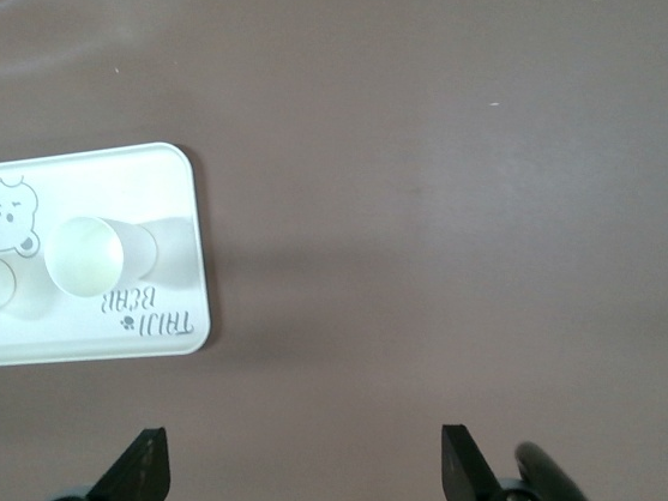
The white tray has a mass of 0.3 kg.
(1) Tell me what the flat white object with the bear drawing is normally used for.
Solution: Carrying or serving items
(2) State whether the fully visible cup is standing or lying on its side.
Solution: Standing
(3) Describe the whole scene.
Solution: A white tray with rounded corners, a bear drawing and printed lettering lies on a plain brownish surface, partly cut off at the left edge. A white cup stands on it, with part of another round white item at the edge of the view. Black gripper fingers show along the bottom, and the rest of the surface is mostly bare.
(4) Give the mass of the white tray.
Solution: 0.3 kg
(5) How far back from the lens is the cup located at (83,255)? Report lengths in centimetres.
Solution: 45.4
